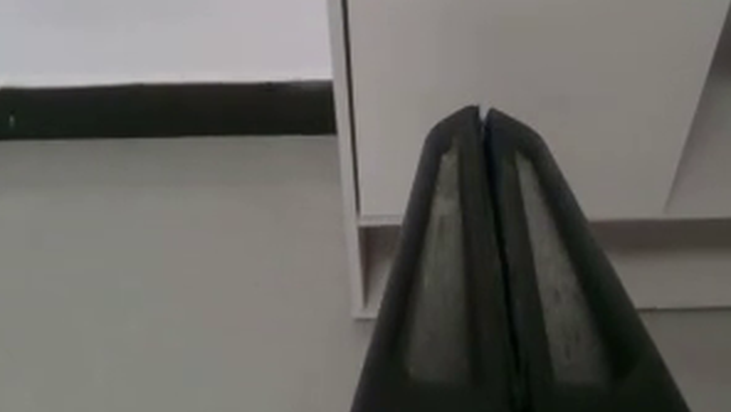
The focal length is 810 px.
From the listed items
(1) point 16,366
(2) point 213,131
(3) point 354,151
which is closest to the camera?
(3) point 354,151

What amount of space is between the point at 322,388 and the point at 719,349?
370mm

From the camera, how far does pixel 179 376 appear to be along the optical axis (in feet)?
2.46

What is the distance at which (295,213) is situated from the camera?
0.87 m

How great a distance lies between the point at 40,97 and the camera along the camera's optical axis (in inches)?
36.25

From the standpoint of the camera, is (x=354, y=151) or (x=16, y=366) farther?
(x=16, y=366)

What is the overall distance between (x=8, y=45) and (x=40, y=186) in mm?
155

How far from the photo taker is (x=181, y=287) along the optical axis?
81.6 centimetres

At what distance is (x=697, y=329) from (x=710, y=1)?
14.45 inches

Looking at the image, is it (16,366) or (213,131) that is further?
(213,131)

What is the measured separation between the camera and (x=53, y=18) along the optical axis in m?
0.85

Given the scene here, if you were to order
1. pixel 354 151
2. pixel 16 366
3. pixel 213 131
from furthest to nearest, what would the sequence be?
pixel 213 131 → pixel 16 366 → pixel 354 151

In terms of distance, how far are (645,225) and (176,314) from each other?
0.47 metres

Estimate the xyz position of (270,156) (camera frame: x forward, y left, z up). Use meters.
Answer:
(0.929, 0.107, 0.058)

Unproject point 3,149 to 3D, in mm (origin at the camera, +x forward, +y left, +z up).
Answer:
(950, 412, 66)

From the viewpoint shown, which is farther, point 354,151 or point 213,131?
point 213,131

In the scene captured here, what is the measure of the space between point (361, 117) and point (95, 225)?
0.42m

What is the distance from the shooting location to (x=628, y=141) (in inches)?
23.34

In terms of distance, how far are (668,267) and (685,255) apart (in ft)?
0.09

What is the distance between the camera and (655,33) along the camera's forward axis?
0.52 meters

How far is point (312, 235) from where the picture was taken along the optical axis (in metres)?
0.85

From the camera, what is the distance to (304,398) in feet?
2.39

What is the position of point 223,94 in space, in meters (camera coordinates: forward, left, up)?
(0.914, 0.158, 0.126)
